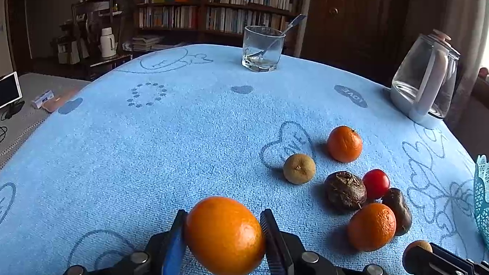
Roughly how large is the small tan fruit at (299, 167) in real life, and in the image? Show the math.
Real size ≈ 2.5 cm
Edges: (299, 153), (299, 183)
Apparent size = 183 − 153 = 30 px
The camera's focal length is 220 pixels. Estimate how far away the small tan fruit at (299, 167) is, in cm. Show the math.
Depth = focal length × real size ÷ apparent size = 220 × 2.5 ÷ 30 = 18.3 cm
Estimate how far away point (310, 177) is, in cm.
17.6
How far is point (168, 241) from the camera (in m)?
0.087
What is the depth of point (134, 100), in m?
0.250
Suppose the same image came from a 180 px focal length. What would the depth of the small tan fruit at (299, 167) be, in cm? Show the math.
Depth = focal length × real size ÷ apparent size = 180 × 2.5 ÷ 30 = 15.0 cm
